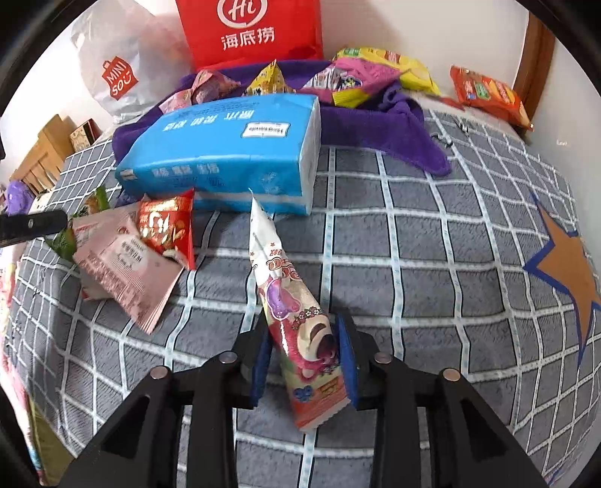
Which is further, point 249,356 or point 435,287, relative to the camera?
point 435,287

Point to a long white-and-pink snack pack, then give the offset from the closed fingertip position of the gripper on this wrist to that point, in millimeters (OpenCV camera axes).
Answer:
[289, 300], offset (-8, -17, -29)

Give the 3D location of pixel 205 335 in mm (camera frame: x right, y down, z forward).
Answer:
(-58, 46, 119)

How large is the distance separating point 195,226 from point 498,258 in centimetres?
23.2

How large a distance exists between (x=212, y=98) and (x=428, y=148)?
28.8 cm

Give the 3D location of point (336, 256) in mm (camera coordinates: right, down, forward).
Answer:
(19, 1, 143)

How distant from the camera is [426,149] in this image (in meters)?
0.169

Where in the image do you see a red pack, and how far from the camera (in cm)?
(165, 225), 13.1 cm

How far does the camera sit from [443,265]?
0.440 feet

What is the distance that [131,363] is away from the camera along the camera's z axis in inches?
4.24

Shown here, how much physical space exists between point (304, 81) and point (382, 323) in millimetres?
347

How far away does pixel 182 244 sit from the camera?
0.441 ft

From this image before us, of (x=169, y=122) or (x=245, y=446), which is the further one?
(x=169, y=122)

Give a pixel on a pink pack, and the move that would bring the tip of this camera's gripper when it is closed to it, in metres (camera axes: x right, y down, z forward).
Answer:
(124, 270), offset (-0.113, -0.027, -0.019)

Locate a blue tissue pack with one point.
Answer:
[233,150]

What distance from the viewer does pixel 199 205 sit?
163 millimetres

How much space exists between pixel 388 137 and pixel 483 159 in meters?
0.129

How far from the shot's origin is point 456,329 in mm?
111

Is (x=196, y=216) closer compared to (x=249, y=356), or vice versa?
(x=249, y=356)

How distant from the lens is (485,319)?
0.111 m

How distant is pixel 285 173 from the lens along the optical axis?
0.395 feet
